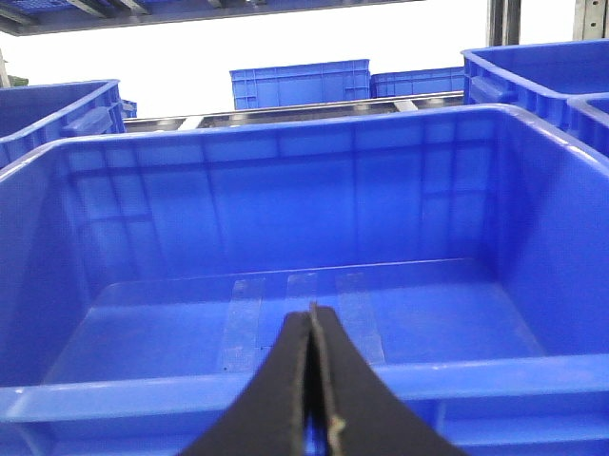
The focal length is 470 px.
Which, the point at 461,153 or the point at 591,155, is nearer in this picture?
the point at 591,155

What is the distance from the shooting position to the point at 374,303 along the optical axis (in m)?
0.442

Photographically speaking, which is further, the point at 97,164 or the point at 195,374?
the point at 97,164

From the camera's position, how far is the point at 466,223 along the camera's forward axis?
1.553 feet

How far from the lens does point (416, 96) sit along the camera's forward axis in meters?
1.134

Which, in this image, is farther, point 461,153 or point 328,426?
point 461,153

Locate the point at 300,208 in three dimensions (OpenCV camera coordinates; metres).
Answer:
(-0.001, -0.009, 0.464)

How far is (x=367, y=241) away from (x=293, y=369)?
1.322 ft

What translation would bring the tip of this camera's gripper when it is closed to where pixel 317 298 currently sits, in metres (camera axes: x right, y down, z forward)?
(0.012, 0.048, 0.338)

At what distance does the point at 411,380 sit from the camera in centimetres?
15.4

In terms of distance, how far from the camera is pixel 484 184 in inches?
17.80

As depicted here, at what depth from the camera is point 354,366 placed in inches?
3.37

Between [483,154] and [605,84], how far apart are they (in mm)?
455

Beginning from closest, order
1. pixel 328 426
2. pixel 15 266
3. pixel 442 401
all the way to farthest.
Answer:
pixel 328 426
pixel 442 401
pixel 15 266

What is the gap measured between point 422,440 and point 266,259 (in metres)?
0.430

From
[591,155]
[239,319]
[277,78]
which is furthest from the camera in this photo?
[277,78]

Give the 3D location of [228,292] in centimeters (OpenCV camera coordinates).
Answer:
(-7.3, 7.6, 47.4)

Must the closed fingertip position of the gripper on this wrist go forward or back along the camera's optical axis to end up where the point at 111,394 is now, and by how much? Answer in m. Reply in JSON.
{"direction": "forward", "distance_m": 0.043}

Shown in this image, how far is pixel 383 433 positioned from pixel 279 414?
1.6 cm

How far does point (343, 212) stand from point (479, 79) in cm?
32.2

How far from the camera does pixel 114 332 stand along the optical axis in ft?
1.421

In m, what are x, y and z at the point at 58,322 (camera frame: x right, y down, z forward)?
(-0.211, 0.092, 0.411)

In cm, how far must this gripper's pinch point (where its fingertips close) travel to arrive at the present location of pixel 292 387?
3.8

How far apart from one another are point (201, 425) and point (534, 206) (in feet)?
1.030

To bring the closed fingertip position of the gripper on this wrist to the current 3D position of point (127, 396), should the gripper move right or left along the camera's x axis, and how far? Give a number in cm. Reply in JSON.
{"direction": "left", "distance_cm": 6.1}

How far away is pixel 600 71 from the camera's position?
0.736 metres

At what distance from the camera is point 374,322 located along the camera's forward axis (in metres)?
0.421
